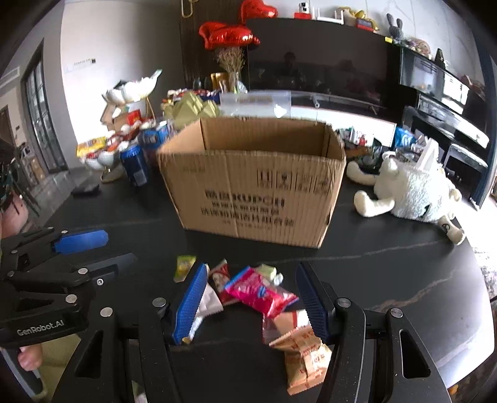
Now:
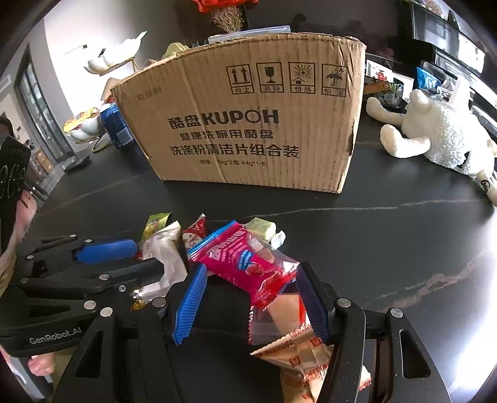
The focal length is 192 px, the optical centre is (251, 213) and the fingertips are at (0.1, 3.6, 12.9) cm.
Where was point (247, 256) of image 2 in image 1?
[263, 289]
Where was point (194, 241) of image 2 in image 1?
[222, 279]
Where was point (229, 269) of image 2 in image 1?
[250, 297]
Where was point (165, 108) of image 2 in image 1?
[205, 182]
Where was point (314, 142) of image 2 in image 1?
[305, 219]
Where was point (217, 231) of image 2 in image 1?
[240, 273]
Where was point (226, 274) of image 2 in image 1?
[248, 300]
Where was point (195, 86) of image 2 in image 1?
[232, 175]
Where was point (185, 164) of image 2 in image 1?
[209, 221]
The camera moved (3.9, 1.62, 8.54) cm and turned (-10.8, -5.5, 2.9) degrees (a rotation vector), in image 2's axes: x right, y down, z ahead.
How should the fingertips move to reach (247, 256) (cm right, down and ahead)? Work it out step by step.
In image 1: (263, 289)
Lens distortion: small
Corrected for the turn = (263, 289) rotated by (10.8, 5.5, -2.9) degrees = (283, 249)
Shift in x = 283 - 247 = 36 px
Pixels from centre = 283 - 251 = 32 px
Depth = (focal length * move right - pixels from centre * move ahead) / shift = (192 * 3.9 - 32 * 8.54) / 36 = (748.8 - 273.28) / 36 = 475.52 / 36 = 13.2 cm
Right of the camera = (x - centre x) * depth / focal length = (247 - 251) * 13.2 / 192 = -0.3 cm
Down from the camera = (y - centre y) * depth / focal length = (256 - 213) * 13.2 / 192 = 3.0 cm
From the fingertips = (right, down, depth) - fingertips = (-0.3, 3.0, 13.2) - (0.1, 3.6, 12.9) = (-0.4, -0.6, 0.3) cm
Would the fingertips close on that exact spot? yes
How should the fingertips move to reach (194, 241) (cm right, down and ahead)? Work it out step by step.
In image 1: (222, 279)
Lens distortion: small
Corrected for the turn = (222, 279) rotated by (10.8, 5.5, -2.9) degrees = (244, 241)
Shift in x = 244 - 194 = 50 px
Pixels from centre = 244 - 251 = -7 px
Depth = (focal length * move right - pixels from centre * move ahead) / shift = (192 * 3.9 - (-7) * 8.54) / 50 = (748.8 - (-59.78)) / 50 = 808.58 / 50 = 16.2 cm
Right of the camera: about -5.0 cm
Down from the camera: about 2.5 cm
From the fingertips = (right, down, depth) - fingertips = (-5.0, 2.5, 16.2) - (0.1, 3.6, 12.9) = (-5.1, -1.1, 3.3) cm
Would the fingertips close on that exact spot? no
